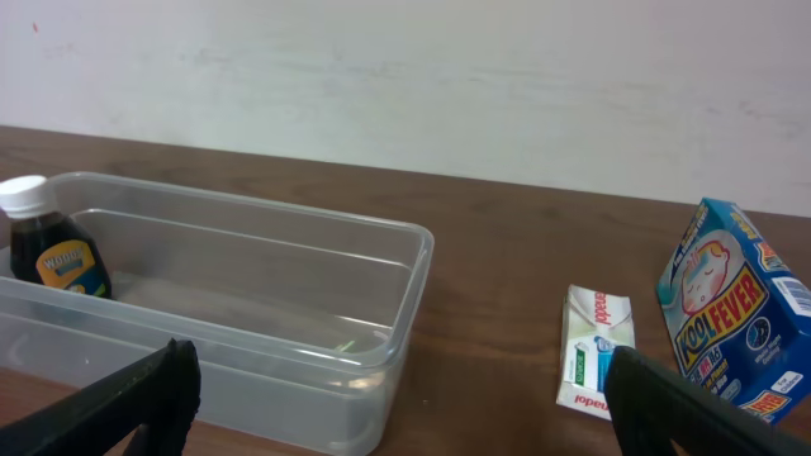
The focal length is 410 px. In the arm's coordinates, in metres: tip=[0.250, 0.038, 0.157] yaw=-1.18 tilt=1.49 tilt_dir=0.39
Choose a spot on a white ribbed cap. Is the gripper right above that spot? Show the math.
White ribbed cap: at (27, 196)
Where the gripper would land: below the picture
Error right in the picture ≈ -0.258 m
Error up in the picture ≈ 0.187 m
Picture right, in the arm's axes = (cos(yaw), sin(yaw)) = (cos(-1.18), sin(-1.18)) = (0.381, -0.925)
Picture up, in the arm's axes = (-sin(yaw), cos(yaw)) = (0.925, 0.381)
Move = error right × picture right + error up × picture up = -0.258 × (0.381, -0.925) + 0.187 × (0.925, 0.381) = (0.075, 0.310) m
Goal = tip + move = (0.250, 0.038) + (0.075, 0.310) = (0.325, 0.348) m
Length of the move = √(0.075² + 0.310²) = 0.319 m
Lined up (within 0.02 m)? 0.319 ≥ 0.02, so no
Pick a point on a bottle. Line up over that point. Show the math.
Bottle: at (55, 252)
Where the gripper would land: below the picture
Error right in the picture ≈ -0.255 m
Error up in the picture ≈ 0.185 m
Picture right, in the arm's axes = (cos(yaw), sin(yaw)) = (cos(-1.18), sin(-1.18)) = (0.381, -0.925)
Picture up, in the arm's axes = (-sin(yaw), cos(yaw)) = (0.925, 0.381)
Move = error right × picture right + error up × picture up = -0.255 × (0.381, -0.925) + 0.185 × (0.925, 0.381) = (0.074, 0.306) m
Goal = tip + move = (0.250, 0.038) + (0.074, 0.306) = (0.324, 0.344) m
Length of the move = √(0.074² + 0.306²) = 0.315 m
Lined up already (within 0.02 m)? 0.315 ≥ 0.02, so no
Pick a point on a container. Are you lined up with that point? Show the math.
Container: at (274, 280)
Where the gripper would land: below the picture
Error right in the picture ≈ -0.109 m
Error up in the picture ≈ 0.217 m
Picture right, in the arm's axes = (cos(yaw), sin(yaw)) = (cos(-1.18), sin(-1.18)) = (0.381, -0.925)
Picture up, in the arm's axes = (-sin(yaw), cos(yaw)) = (0.925, 0.381)
Move = error right × picture right + error up × picture up = -0.109 × (0.381, -0.925) + 0.217 × (0.925, 0.381) = (0.159, 0.184) m
Goal = tip + move = (0.250, 0.038) + (0.159, 0.184) = (0.409, 0.222) m
Length of the move = √(0.159² + 0.184²) = 0.243 m
Lined up (within 0.02 m)? 0.243 ≥ 0.02, so no
